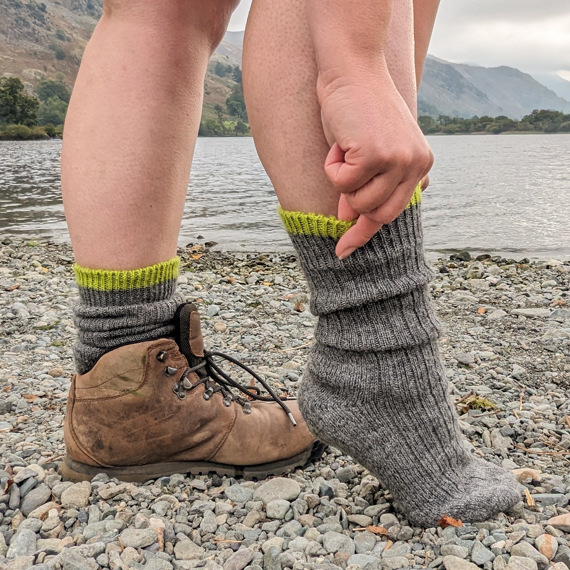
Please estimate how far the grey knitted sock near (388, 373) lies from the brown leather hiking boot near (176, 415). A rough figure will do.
A string stretched from the grey knitted sock near (388, 373) to the brown leather hiking boot near (176, 415) would measure 241mm.
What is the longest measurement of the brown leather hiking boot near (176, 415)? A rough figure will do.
At its longest, the brown leather hiking boot near (176, 415) measures roughly 281mm.
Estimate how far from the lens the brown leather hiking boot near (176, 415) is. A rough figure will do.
By my estimate, the brown leather hiking boot near (176, 415) is 903mm from the camera.
